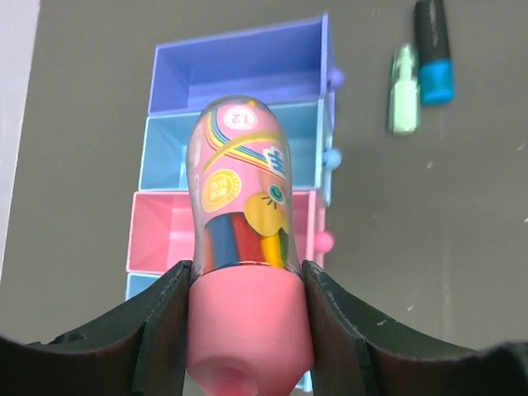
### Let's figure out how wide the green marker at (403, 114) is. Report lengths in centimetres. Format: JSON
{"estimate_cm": 2.4}

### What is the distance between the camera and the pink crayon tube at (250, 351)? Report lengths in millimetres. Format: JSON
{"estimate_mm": 104}

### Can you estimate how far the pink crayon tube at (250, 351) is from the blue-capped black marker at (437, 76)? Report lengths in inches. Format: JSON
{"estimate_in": 12.8}

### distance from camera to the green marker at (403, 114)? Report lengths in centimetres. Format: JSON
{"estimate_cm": 33.1}

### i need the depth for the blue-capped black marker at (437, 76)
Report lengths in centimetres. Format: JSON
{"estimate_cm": 32.4}

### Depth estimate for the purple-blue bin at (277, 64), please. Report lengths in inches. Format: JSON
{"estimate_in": 14.6}

